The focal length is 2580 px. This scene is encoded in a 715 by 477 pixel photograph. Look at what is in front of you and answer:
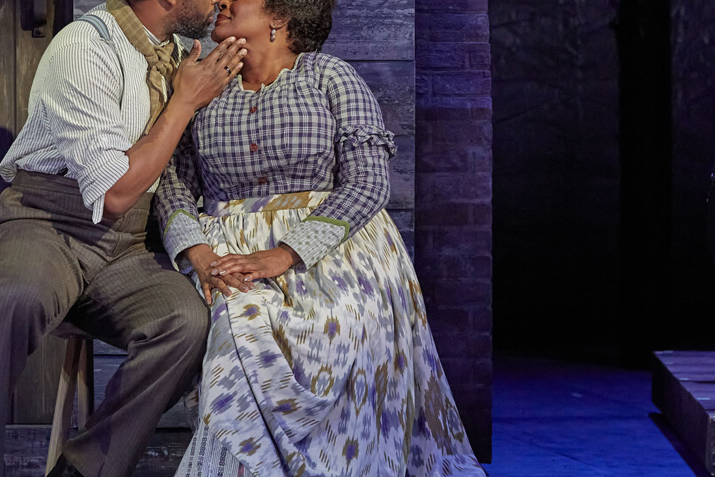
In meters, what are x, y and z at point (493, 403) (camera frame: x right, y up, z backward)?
(0.55, -0.66, -10.46)

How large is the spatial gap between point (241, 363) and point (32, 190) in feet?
2.64

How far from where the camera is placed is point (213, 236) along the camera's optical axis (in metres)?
6.24

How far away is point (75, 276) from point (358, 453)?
2.63ft

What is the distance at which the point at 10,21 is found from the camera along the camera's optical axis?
286 inches

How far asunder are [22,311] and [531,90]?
7.77m

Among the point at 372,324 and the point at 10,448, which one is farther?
the point at 10,448

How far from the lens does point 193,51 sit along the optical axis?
6.19 metres

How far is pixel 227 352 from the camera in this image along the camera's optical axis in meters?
5.69

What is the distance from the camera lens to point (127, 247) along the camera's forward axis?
6278 millimetres

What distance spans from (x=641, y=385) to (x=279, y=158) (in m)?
5.30

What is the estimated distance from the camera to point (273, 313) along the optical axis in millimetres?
5788

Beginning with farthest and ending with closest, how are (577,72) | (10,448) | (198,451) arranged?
(577,72) → (10,448) → (198,451)

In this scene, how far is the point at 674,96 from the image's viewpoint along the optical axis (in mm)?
12926

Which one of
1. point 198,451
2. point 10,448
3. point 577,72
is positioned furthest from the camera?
point 577,72

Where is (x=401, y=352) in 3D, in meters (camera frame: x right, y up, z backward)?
(0.10, -0.27, -6.14)

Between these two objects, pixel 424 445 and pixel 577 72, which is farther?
pixel 577 72

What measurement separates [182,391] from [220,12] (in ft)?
3.37

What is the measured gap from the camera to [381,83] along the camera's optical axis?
7.19m

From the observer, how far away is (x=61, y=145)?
590cm

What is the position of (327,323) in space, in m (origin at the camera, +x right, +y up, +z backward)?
(-0.07, -0.19, -5.80)

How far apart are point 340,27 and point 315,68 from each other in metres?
0.81
